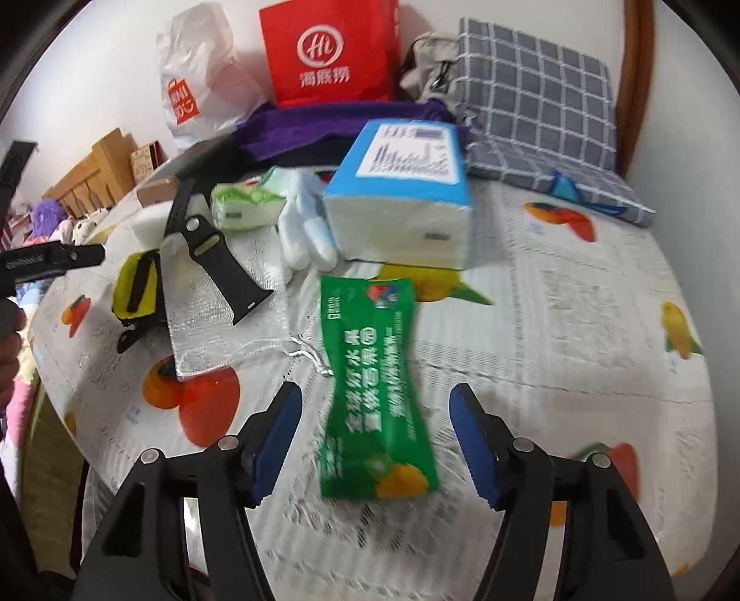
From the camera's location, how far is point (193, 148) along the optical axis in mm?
257

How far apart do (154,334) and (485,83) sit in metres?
0.48

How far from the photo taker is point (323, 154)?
0.939 feet

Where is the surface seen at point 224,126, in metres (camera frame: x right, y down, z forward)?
(-0.297, -0.368, 0.410)

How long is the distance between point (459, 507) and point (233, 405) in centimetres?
12.8

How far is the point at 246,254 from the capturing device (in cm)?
17.8

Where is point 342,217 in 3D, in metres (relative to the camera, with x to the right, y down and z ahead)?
(-0.021, -0.060, 0.168)

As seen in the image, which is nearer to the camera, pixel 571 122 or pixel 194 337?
pixel 194 337

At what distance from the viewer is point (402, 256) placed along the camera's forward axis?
0.19 m

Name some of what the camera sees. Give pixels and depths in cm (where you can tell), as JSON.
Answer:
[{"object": "blue tissue pack", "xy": [402, 203], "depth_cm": 15.4}, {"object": "black watch strap", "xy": [207, 249], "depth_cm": 16.9}, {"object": "white glove", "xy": [300, 236], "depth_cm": 17.7}, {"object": "silver mesh pouch", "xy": [207, 315]}, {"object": "small green tissue pack", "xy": [245, 208], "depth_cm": 17.9}, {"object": "green snack packet", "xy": [377, 393], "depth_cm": 13.7}]

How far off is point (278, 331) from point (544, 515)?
160mm

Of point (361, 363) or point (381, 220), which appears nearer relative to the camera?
point (361, 363)

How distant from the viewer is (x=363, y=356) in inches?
5.84

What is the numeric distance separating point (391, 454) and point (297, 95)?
0.58 meters

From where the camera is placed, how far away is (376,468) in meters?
0.12

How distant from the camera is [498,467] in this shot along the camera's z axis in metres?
0.06

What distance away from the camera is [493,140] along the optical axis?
31.0 cm

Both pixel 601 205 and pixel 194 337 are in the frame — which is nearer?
pixel 194 337
